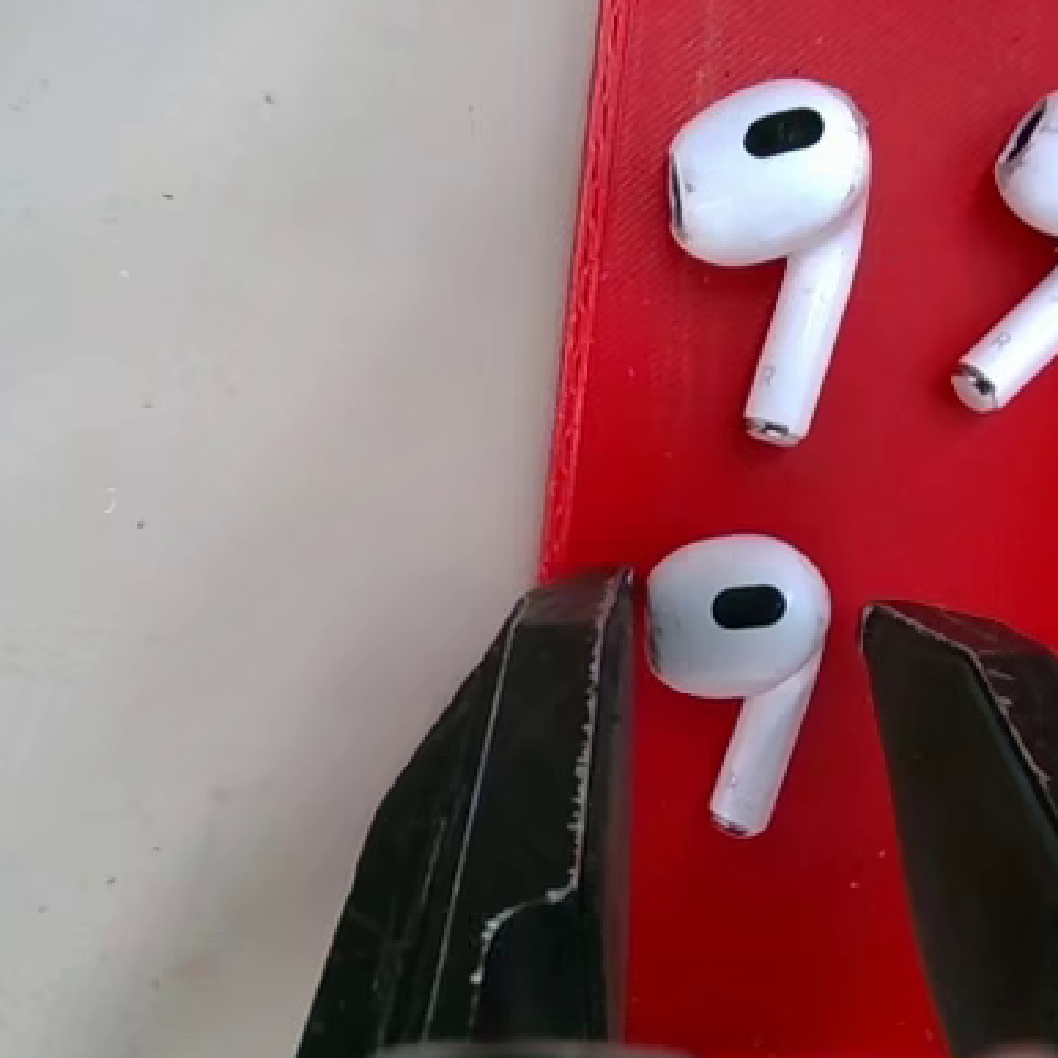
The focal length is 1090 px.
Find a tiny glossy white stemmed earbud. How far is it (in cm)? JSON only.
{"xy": [733, 601], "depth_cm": 10.1}
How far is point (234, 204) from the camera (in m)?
0.097
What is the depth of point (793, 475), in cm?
10.7
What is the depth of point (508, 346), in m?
0.103
